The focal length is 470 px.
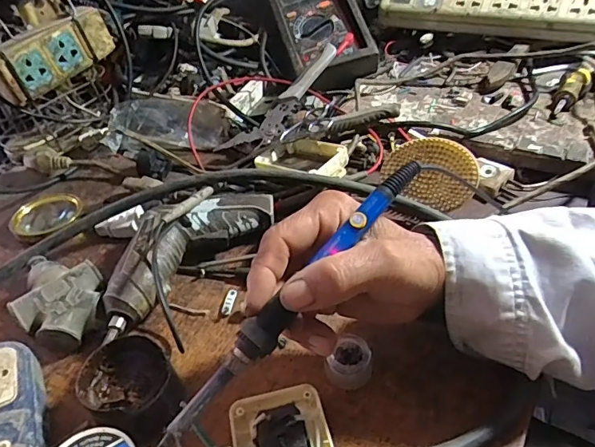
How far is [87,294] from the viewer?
37.3cm

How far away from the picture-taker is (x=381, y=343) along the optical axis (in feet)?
1.178

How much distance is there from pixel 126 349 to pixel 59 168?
0.285m

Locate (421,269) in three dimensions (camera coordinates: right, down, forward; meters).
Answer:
(0.071, 0.026, 0.263)

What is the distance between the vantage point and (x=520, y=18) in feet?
1.981

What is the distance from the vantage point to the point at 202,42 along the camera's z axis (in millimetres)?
605

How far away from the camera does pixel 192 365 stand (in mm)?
351

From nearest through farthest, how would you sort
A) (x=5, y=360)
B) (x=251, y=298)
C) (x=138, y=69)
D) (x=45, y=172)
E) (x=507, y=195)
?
(x=251, y=298) < (x=5, y=360) < (x=507, y=195) < (x=45, y=172) < (x=138, y=69)

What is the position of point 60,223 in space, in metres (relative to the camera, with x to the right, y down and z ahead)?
(-0.236, 0.000, 0.469)

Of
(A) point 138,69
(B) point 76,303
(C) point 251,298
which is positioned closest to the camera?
(C) point 251,298

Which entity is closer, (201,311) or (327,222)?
(327,222)

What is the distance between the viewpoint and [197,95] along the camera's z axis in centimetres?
58.9

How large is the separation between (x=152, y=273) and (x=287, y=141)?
221 mm

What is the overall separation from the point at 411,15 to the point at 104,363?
58.8 centimetres

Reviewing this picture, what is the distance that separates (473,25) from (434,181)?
303 mm

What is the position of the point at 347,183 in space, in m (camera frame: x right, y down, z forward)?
(0.048, -0.038, 0.445)

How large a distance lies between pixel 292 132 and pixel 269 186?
0.228ft

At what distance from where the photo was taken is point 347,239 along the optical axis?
26.5 centimetres

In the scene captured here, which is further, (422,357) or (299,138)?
(299,138)

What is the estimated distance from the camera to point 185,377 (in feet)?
1.127

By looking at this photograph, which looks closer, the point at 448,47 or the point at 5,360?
the point at 5,360

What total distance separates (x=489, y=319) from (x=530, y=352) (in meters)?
0.034

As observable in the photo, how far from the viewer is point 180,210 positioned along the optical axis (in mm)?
401
